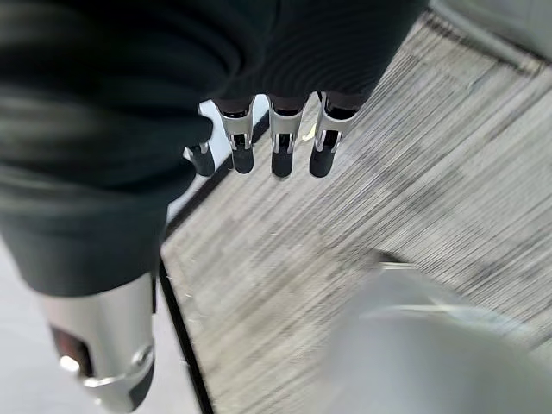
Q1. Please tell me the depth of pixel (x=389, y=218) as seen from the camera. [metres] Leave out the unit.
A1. 0.590

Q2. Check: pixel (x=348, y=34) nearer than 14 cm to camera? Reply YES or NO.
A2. YES.

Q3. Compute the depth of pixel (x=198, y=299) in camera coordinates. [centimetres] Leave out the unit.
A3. 84.2

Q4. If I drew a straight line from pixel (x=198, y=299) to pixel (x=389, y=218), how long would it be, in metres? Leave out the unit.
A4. 0.584

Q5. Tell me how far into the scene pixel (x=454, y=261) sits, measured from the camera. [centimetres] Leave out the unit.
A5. 51.9

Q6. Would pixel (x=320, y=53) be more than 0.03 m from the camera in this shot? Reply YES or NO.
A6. YES.

